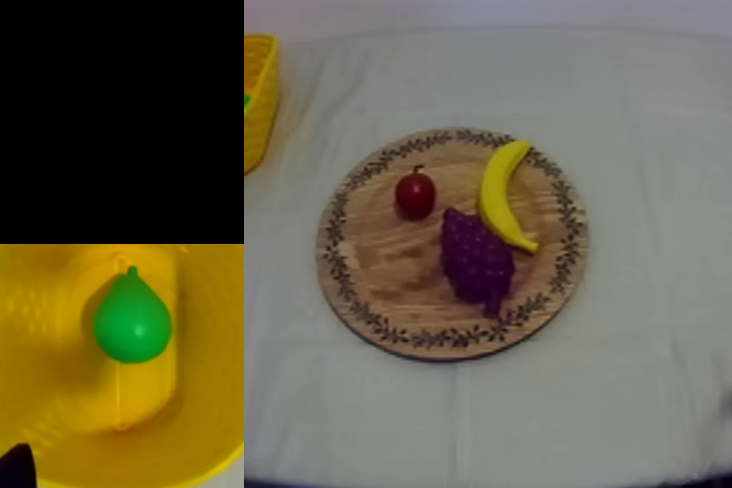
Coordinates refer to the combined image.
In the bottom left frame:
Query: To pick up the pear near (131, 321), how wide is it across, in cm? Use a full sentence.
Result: A gripper closing on the pear near (131, 321) needs an opening of about 6.4 centimeters.
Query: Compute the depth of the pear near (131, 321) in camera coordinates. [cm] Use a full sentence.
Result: Along the camera's viewing axis, the pear near (131, 321) is 27.2 centimeters out.
